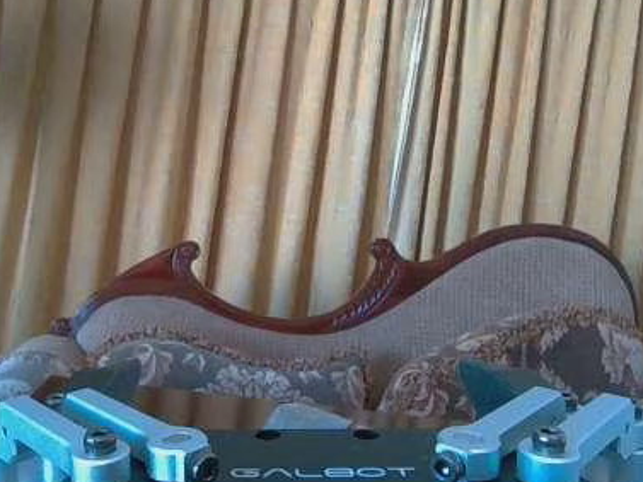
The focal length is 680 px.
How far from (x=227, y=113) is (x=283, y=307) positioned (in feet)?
2.424

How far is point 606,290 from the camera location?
202.3 cm

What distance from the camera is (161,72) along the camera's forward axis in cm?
235.7

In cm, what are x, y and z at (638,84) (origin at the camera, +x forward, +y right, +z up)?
(268.0, 122.5, 61.1)

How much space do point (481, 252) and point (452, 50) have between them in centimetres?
91.5

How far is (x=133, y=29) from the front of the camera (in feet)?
7.649

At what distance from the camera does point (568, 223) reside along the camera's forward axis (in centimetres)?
263.9

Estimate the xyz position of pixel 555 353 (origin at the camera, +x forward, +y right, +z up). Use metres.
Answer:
(1.762, 0.588, -0.284)

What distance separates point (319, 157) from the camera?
2468 millimetres

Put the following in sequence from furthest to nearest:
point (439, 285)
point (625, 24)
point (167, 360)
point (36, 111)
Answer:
point (625, 24), point (36, 111), point (439, 285), point (167, 360)

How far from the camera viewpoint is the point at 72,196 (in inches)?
92.26

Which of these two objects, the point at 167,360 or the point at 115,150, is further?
the point at 115,150

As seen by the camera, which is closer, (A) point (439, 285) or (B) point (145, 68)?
(A) point (439, 285)

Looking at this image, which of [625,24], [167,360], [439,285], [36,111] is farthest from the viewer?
[625,24]

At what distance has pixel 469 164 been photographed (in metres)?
2.591

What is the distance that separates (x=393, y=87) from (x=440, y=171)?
36.1 centimetres

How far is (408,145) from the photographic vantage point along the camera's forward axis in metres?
2.503

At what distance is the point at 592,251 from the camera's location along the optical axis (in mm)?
2057

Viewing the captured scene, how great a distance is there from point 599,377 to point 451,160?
1063 mm

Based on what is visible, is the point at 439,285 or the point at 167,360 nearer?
the point at 167,360

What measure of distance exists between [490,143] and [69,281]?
5.411 ft

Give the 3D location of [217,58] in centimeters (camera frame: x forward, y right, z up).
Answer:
(238.2, -37.6, 65.9)

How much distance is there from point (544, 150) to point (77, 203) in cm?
176.5
